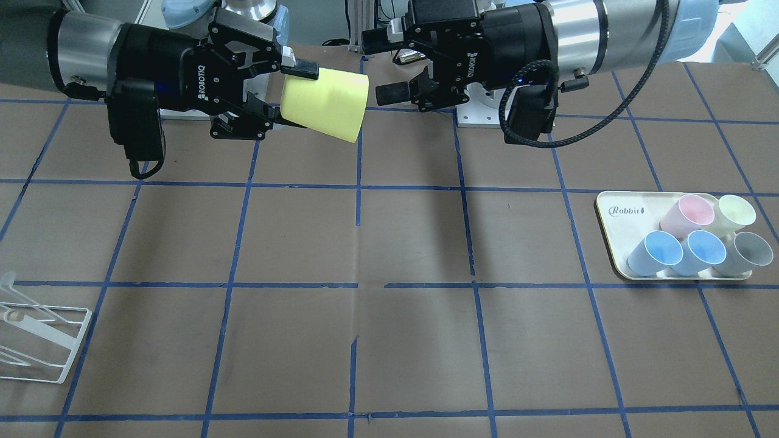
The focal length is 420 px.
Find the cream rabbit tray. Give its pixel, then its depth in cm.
(626, 218), 95.4 cm
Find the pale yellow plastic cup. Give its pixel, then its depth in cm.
(731, 213), 92.2 cm
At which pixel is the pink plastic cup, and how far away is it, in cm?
(691, 213), 92.0 cm
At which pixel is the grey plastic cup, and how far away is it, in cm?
(744, 252), 88.1 cm
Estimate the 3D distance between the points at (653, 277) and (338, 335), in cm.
65.6
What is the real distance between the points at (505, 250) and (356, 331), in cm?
35.7
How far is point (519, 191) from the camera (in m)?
0.988
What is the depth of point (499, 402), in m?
0.755
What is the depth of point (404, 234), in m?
0.915
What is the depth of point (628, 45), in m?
0.390
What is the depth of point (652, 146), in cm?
108.3
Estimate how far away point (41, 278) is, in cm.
82.9
